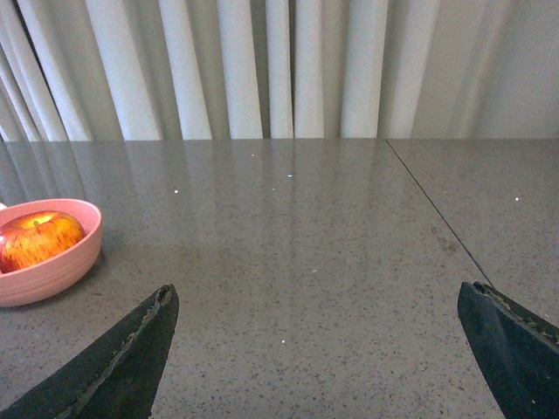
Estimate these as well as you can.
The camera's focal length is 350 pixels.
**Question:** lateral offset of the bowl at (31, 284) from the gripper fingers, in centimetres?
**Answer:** 19.5 cm to the left to line up with the bowl at (31, 284).

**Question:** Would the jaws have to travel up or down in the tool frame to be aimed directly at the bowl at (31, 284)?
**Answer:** In gripper coordinates, pointing straight at the bowl at (31, 284) requires the gripper to move down.

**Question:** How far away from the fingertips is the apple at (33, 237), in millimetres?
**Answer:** That's about 283 mm.

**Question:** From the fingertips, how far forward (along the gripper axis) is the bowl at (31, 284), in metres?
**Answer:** Approximately 0.122 m.

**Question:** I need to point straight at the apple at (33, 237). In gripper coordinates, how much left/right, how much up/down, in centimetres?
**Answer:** The alignment correction needed for the apple at (33, 237) in the tool frame is 21.3 cm to the left and 9.1 cm down.

